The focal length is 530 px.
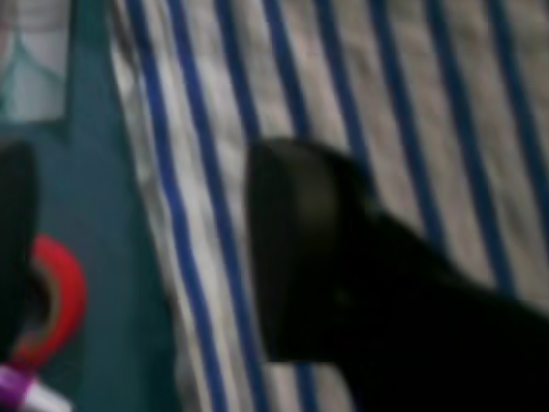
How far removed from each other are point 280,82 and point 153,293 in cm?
9.1

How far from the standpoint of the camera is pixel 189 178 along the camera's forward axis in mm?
195

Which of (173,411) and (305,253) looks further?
(173,411)

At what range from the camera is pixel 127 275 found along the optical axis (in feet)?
0.639

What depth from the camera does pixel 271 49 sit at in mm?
197

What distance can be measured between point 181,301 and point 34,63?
0.112m

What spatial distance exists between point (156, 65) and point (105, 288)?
3.45 inches

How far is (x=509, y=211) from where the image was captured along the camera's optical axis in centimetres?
19.7

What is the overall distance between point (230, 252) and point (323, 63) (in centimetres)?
7.6

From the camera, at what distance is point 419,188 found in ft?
0.648

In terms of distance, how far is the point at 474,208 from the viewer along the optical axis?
19.7 centimetres

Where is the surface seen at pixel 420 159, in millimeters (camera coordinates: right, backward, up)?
(48, -198, 16)

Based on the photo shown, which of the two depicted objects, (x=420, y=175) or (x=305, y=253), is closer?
(x=305, y=253)

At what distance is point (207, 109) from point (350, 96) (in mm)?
51

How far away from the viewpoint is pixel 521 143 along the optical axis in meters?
0.198

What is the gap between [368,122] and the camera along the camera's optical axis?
19.8 cm

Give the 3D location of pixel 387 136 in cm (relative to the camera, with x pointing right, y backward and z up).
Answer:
(3.8, -19.8, 2.4)

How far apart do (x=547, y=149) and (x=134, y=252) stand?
5.77 inches

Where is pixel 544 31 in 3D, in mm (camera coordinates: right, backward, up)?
(88, -200, 58)

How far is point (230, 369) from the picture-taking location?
0.628 feet
